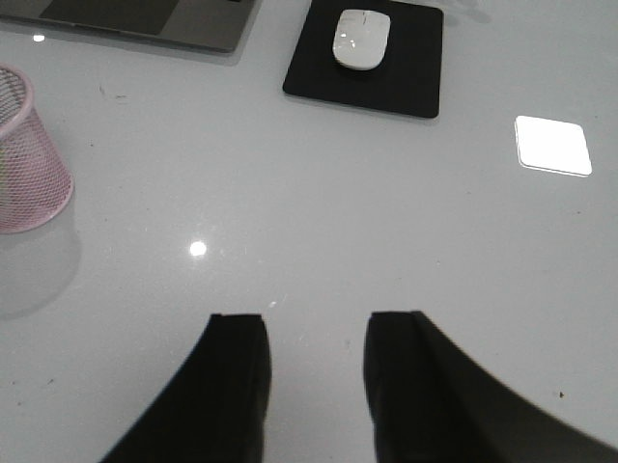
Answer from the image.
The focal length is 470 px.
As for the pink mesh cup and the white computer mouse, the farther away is the white computer mouse.
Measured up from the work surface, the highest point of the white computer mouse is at 0.026 m.
